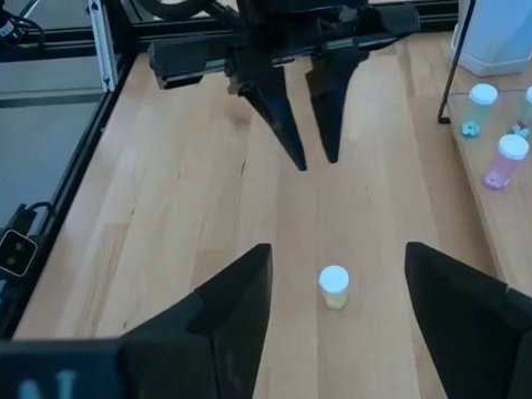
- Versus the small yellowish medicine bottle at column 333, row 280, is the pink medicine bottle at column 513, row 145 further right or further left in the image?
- right
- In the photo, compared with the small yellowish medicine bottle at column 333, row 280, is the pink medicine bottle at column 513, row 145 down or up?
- up
